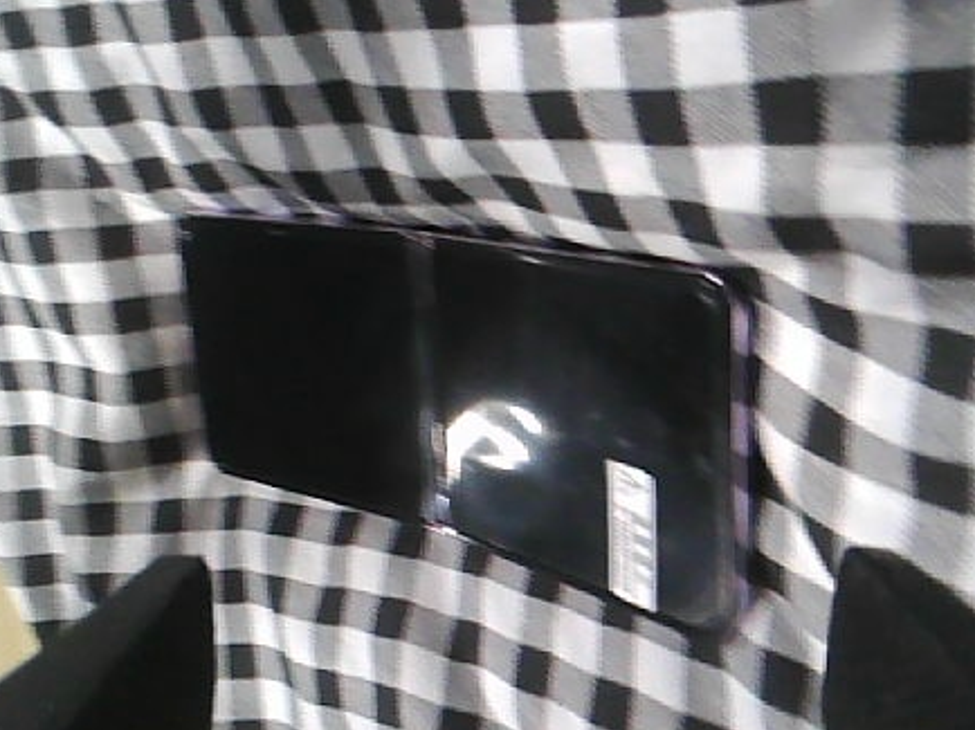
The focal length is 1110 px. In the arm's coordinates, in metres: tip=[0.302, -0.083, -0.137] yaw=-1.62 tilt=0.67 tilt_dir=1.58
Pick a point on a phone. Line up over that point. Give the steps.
Phone: at (468, 418)
Where the gripper would land: (838, 388)
Offset right in the image ≈ -0.083 m
Offset up in the image ≈ -0.032 m
Image right, in the arm's axes = (cos(yaw), sin(yaw)) = (cos(-1.62), sin(-1.62)) = (-0.049, -0.999)
Image up, in the arm's axes = (-sin(yaw), cos(yaw)) = (0.999, -0.049)
Move = offset right × image right + offset up × image up = -0.083 × (-0.049, -0.999) + (-0.032) × (0.999, -0.049) = (-0.028, 0.084) m
Target = tip + move = (0.302, -0.083) + (-0.028, 0.084) = (0.274, 0.001) m
Distance to move = √((-0.028)² + 0.084²) = 0.089 m
Lined up before the move (within 0.02 m)? 0.089 ≥ 0.02, so no
